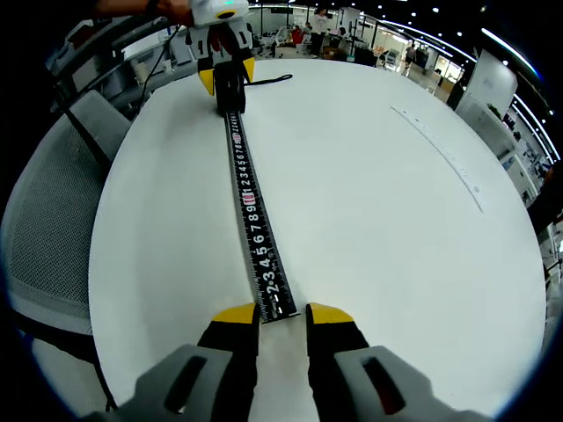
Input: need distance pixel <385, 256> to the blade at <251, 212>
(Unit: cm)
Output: 12.7 cm
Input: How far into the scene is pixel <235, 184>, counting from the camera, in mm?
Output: 179 mm
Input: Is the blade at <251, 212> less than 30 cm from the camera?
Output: yep
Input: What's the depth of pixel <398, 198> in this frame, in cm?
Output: 18.4 cm
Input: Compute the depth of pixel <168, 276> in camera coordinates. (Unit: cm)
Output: 13.3 cm
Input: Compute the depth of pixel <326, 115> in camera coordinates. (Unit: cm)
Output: 26.3 cm
